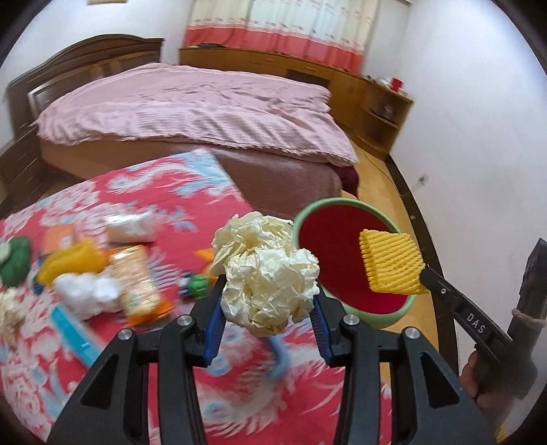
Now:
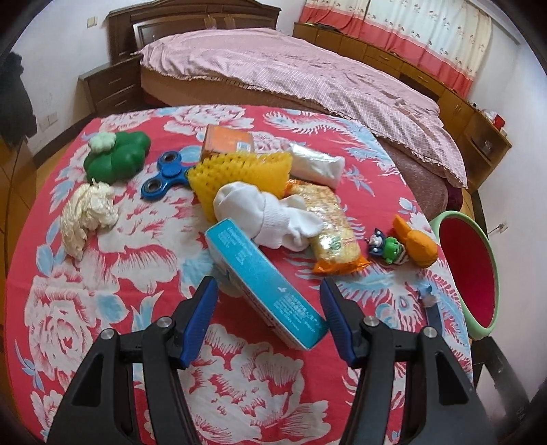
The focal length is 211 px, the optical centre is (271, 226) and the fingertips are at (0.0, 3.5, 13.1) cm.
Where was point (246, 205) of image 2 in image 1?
[64, 291]
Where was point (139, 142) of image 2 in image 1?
[24, 246]
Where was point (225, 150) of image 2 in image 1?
[53, 250]
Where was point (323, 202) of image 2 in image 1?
[130, 264]
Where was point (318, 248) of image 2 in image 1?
[124, 307]
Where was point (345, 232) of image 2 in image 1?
[142, 288]
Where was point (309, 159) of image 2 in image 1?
[121, 225]
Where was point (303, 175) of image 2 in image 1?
[124, 240]
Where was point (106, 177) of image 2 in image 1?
[11, 282]
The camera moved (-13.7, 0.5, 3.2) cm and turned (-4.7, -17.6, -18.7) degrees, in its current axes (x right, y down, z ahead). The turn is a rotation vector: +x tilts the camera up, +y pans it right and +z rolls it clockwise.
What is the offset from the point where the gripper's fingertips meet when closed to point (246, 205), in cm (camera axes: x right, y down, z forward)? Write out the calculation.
Same point in image 1: (64, 291)
Lens distortion: too large to triangulate
Depth by eye ≈ 14.0 cm
Right of the camera = (x - centre x) * depth / focal length = (246 - 271) * 14.0 / 211 = -1.7 cm
Down from the camera = (y - centre y) * depth / focal length = (205 - 226) * 14.0 / 211 = -1.4 cm
From the fingertips = (right, down, depth) - fingertips = (-1.7, -1.4, 14.0) - (0.0, 3.5, 13.1) = (-1.7, -4.9, 0.9) cm
Is that point where the fingertips would close? no
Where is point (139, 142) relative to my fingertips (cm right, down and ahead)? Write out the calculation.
Same point in image 1: (24, 246)
Lens distortion: too large to triangulate
Depth by eye ≈ 20.3 cm
Right of the camera ≈ -15.9 cm
Down from the camera ≈ -10.2 cm
From the fingertips = (right, down, depth) - fingertips = (-15.9, -10.2, 20.3) - (0.0, 3.5, 13.1) = (-15.9, -13.7, 7.2) cm
Is that point where the fingertips would close? no
